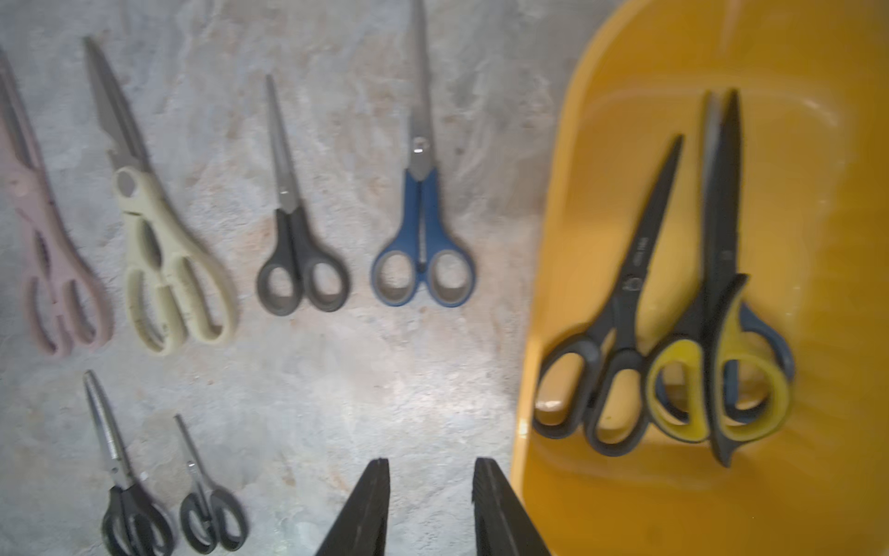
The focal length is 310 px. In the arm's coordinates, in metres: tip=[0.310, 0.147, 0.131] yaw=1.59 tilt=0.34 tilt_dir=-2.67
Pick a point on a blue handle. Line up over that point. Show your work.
Blue handle: pixel (773, 337)
Going straight down, the gripper lands at: (463, 336)
Gap right in the picture ~ 0.175 m
Gap up in the picture ~ 0.012 m
Picture right, in the arm's axes = (cos(yaw), sin(yaw)) = (cos(1.59), sin(1.59)) = (-0.019, 1.000)
Picture up, in the arm's axes = (-sin(yaw), cos(yaw)) = (-1.000, -0.019)
Move = gap right * picture right + gap up * picture up = 0.175 * (-0.019, 1.000) + 0.012 * (-1.000, -0.019) = (-0.015, 0.175) m
New position = tip + move = (0.310, 0.147) + (-0.015, 0.175) = (0.295, 0.322) m
Distance to move = sqrt((-0.015)**2 + 0.175**2) = 0.176 m
Lined up to begin with (within 0.02 m)? 0.176 >= 0.02, so no
